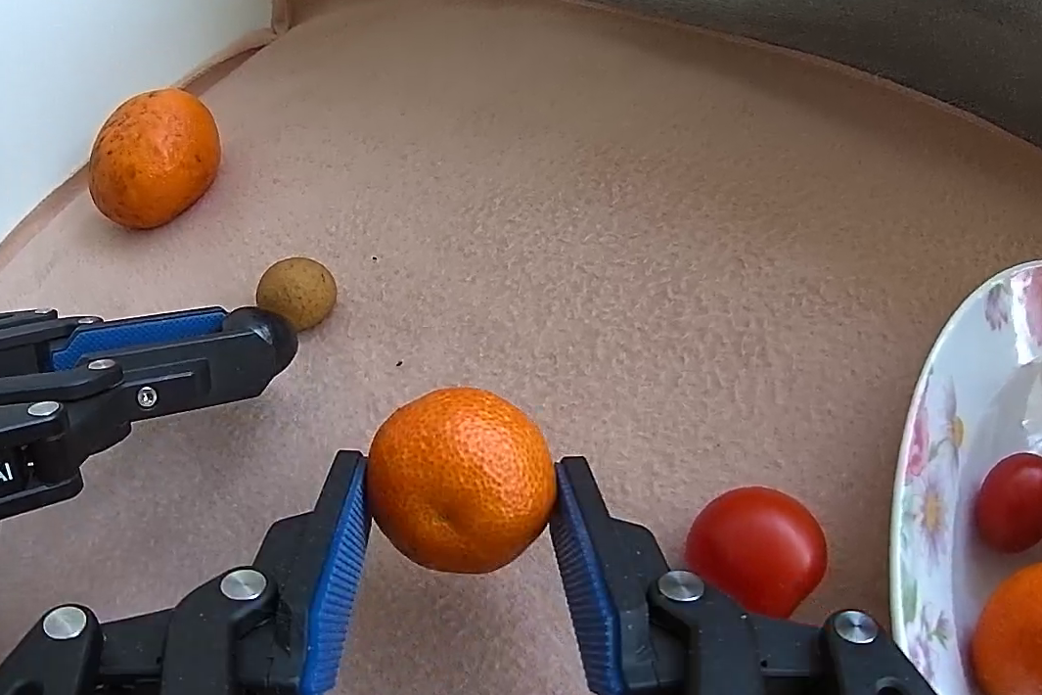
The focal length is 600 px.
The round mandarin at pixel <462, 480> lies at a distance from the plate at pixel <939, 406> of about 114 millimetres.
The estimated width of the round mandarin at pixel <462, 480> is 35 millimetres.
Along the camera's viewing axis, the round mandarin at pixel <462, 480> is 102 millimetres out.
